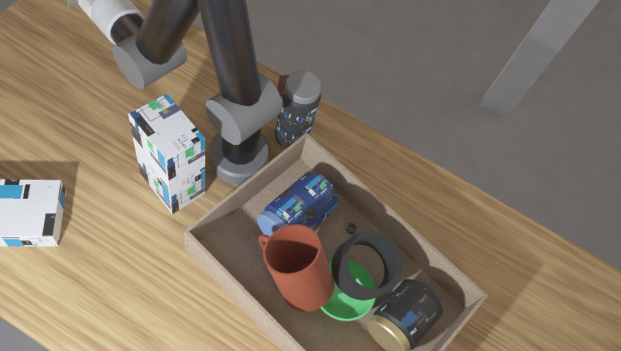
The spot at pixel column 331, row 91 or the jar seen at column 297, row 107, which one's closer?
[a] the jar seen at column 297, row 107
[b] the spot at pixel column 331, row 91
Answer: a
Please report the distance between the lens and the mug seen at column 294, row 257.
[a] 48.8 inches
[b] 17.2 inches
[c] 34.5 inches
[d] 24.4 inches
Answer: c
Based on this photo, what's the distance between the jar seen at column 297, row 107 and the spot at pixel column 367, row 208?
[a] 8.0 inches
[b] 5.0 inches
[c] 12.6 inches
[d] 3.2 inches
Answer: a
